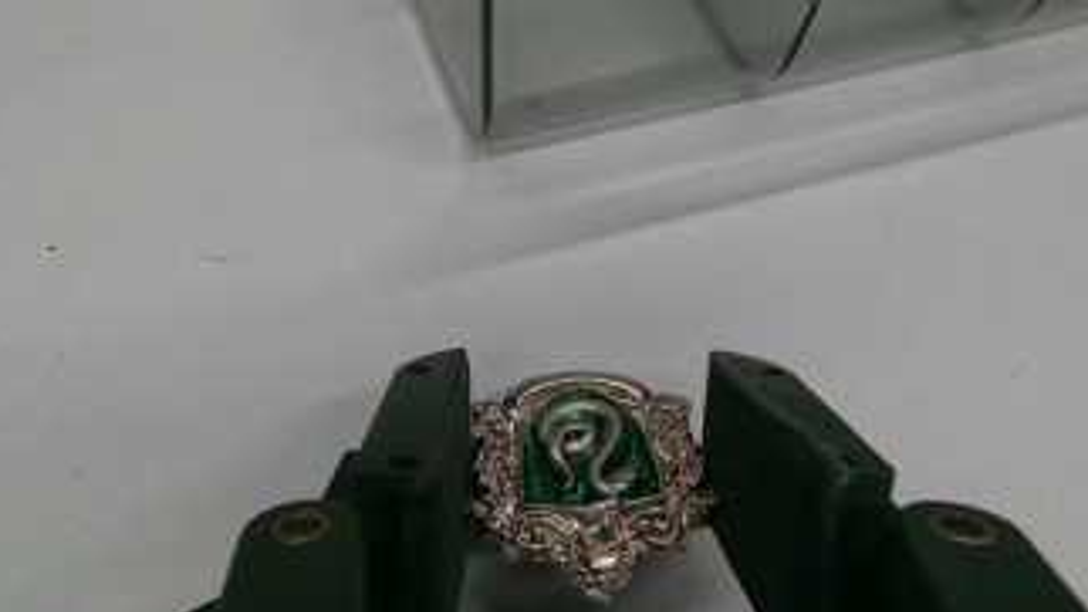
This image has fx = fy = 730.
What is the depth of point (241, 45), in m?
0.151
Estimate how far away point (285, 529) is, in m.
0.071
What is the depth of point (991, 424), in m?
0.126
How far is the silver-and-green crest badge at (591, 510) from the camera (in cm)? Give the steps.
True size ~ 3.0 cm
Edges: (591, 373), (591, 600)
Apparent size = 600 - 373 = 227 px
Distance = focal length * true size / apparent size = 730 * 3.0 / 227 = 9.6 cm
